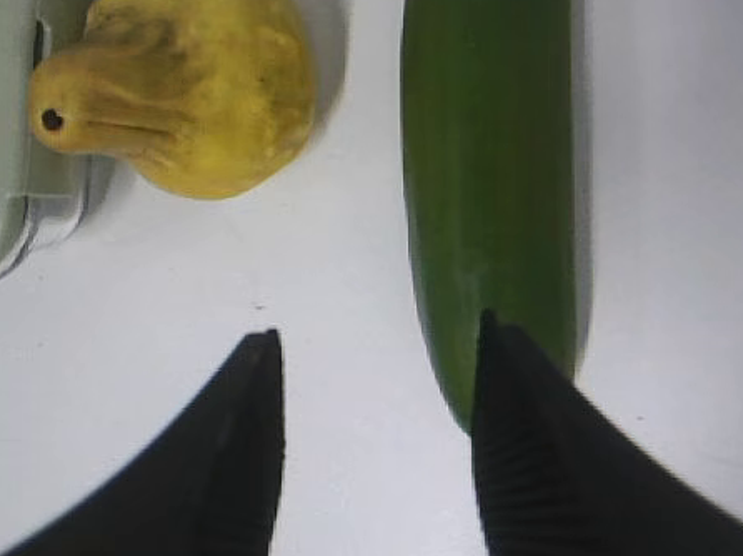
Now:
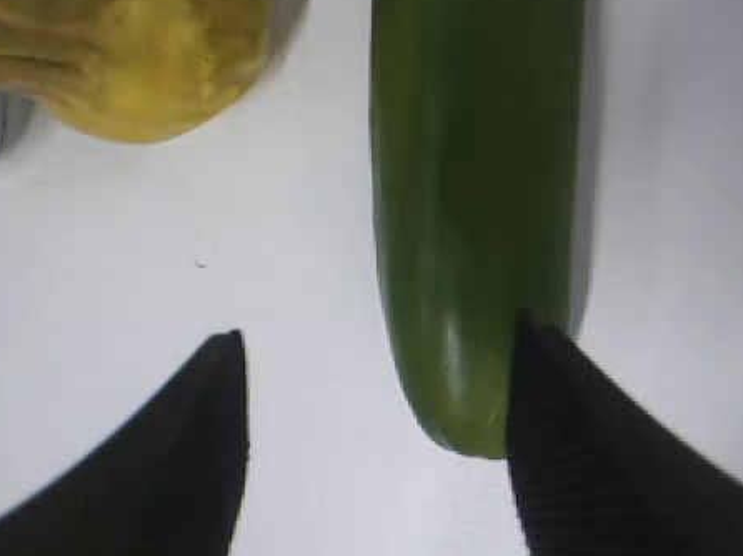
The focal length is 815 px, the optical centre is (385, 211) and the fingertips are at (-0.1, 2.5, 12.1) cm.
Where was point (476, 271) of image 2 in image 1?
[498, 283]
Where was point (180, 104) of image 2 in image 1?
[249, 163]
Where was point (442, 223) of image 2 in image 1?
[469, 245]
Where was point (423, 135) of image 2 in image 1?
[451, 173]
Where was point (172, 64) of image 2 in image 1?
[244, 130]
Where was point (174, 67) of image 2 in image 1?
[245, 132]
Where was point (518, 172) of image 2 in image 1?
[529, 200]
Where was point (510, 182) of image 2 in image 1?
[522, 208]
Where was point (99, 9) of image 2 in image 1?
[190, 87]
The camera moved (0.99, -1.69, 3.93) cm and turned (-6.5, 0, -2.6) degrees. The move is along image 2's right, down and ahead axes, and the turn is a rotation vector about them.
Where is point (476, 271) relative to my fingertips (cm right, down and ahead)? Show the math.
Match in image 1: (498, 283)
Lens distortion: small
With the camera's turn undone = (498, 283) rotated by (6.5, 0, 2.6) degrees = (496, 195)
Parallax in y = 195 − 271 = -76 px
Pixels from centre = 195 − 211 = -16 px
Depth = (focal length × move down − pixels from centre × move ahead) ÷ parallax = (815 × (-1.69) − (-16) × 3.93) ÷ (-76) = (-1377.35 − (-62.88)) ÷ (-76) = -1314.47 ÷ (-76) = 17.3 cm
Right of the camera = (x − centre x) × depth ÷ focal length = (476 − 385) × 17.3 ÷ 815 = 1.9 cm
Down from the camera = (y − centre y) × depth ÷ focal length = (271 − 211) × 17.3 ÷ 815 = 1.3 cm
Offset = (right, down, depth) − fingertips = (1.9, 1.3, 17.3) − (-0.1, 2.5, 12.1) = (2.0, -1.2, 5.2) cm
Is that point where the fingertips would close? no
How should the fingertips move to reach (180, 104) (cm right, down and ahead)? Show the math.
Match in image 1: (249, 163)
Lens distortion: small
With the camera's turn undone = (249, 163) rotated by (6.5, 0, 2.6) degrees = (252, 63)
Parallax in x = 252 − 180 = 72 px
Pixels from centre = 252 − 385 = -133 px
Depth = (focal length × move right − pixels from centre × move ahead) ÷ parallax = (815 × 0.99 − (-133) × 3.93) ÷ 72 = (806.85 − (-522.69)) ÷ 72 = 1329.54 ÷ 72 = 18.5 cm
Right of the camera = (x − centre x) × depth ÷ focal length = (180 − 385) × 18.5 ÷ 815 = -4.7 cm
Down from the camera = (y − centre y) × depth ÷ focal length = (104 − 211) × 18.5 ÷ 815 = -2.4 cm
Offset = (right, down, depth) − fingertips = (-4.7, -2.4, 18.5) − (-0.1, 2.5, 12.1) = (-4.6, -4.9, 6.4) cm
Is that point where the fingertips would close? no
